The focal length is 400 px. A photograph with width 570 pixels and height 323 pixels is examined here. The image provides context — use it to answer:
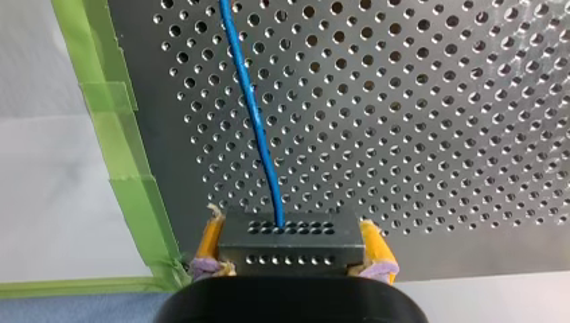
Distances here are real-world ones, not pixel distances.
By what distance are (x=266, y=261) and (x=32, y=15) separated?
0.302m

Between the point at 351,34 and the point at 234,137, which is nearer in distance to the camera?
the point at 351,34

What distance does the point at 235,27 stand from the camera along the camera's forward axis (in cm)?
29.9

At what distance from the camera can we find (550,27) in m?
0.288

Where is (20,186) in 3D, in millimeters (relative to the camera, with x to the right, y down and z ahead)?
(-259, 13, 396)

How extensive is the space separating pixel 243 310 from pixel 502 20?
0.296 metres

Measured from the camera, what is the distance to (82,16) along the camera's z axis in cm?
30.2

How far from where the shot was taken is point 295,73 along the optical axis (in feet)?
1.033

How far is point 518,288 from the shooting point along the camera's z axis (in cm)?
45.7

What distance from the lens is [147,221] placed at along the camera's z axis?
40.3 centimetres

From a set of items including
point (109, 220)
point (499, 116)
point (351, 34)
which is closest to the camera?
point (351, 34)

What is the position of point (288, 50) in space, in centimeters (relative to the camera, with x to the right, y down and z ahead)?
(0.1, -9.2, 30.6)

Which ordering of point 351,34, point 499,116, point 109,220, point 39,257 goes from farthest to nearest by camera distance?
point 39,257 > point 109,220 > point 499,116 > point 351,34

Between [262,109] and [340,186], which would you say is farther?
[340,186]

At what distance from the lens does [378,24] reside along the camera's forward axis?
293 millimetres

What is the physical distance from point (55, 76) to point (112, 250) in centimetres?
19.1

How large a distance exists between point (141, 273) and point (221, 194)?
0.151m

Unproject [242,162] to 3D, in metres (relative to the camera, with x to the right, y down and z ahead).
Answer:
(-0.039, -0.009, 0.360)

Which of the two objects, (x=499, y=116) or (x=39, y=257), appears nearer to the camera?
(x=499, y=116)

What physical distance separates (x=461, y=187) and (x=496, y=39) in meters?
0.129

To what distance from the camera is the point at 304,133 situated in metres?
0.342

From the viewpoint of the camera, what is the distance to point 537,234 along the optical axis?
0.385 m

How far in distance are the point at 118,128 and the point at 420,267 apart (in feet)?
1.043
